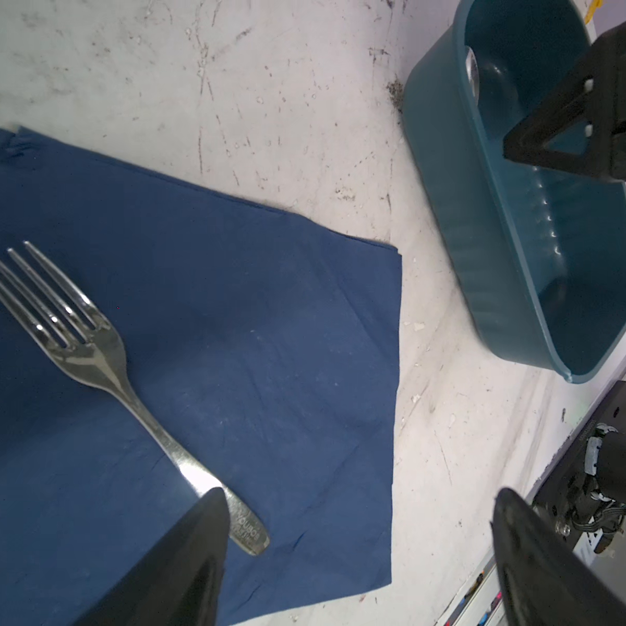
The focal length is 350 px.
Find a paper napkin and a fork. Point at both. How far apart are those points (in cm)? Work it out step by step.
Paper napkin: at (253, 325), depth ≈ 18.4 cm
Fork: at (100, 363), depth ≈ 15.0 cm
Offset across the image ≈ 5.5 cm
Depth offset = 18.4 − 15.0 = 3.4 cm
Distance = √(offset across the image² + depth offset²) = √(5.5² + 3.4²) = 6.5 cm
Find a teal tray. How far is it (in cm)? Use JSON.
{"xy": [480, 244], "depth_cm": 23.0}
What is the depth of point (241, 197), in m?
0.186
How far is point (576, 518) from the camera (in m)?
0.334
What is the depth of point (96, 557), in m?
0.146
